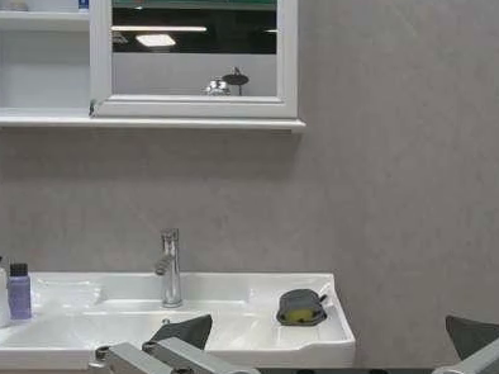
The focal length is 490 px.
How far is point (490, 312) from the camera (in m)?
1.320
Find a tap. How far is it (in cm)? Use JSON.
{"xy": [166, 268], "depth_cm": 109.3}
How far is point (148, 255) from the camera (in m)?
1.259
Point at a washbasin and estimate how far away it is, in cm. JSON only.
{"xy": [85, 312], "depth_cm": 114.7}
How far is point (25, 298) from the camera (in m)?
1.068
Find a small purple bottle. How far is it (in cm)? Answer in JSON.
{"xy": [20, 302], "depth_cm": 106.0}
